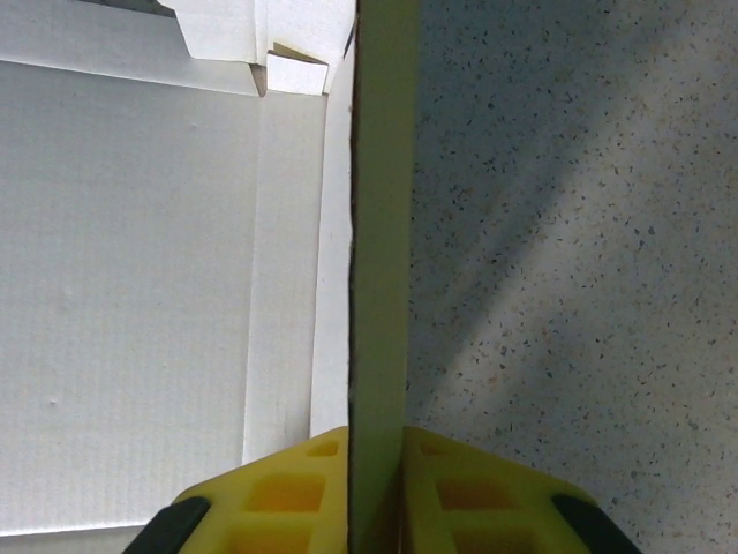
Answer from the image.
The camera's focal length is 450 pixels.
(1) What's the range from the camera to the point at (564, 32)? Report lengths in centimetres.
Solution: It's 23.1 cm away.
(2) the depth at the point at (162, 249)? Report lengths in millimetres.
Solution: Looks like 194 mm.
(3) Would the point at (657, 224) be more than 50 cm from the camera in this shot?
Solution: nope
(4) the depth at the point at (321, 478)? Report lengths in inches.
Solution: The camera is 2.7 in from the point at (321, 478).
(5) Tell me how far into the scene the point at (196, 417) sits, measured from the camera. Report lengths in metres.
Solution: Around 0.195 m.
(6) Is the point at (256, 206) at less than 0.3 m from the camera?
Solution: yep
